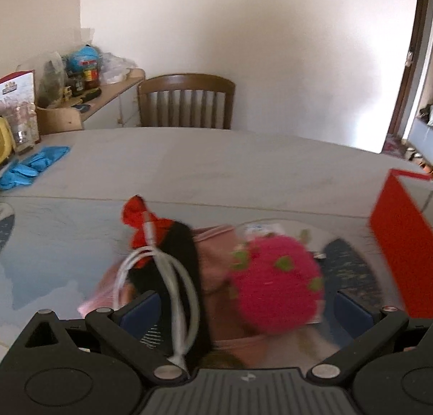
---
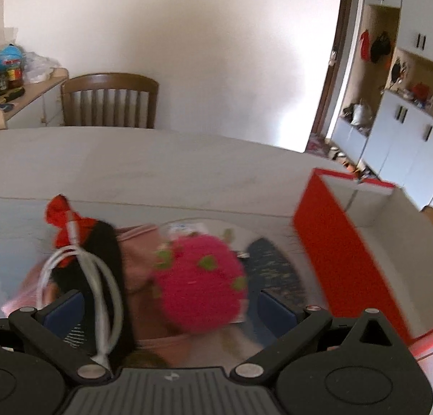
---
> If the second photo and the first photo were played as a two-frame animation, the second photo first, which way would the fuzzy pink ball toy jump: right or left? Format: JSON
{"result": "right"}
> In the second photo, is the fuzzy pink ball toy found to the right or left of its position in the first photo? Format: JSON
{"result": "left"}
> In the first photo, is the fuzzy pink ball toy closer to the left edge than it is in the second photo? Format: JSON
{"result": "no"}
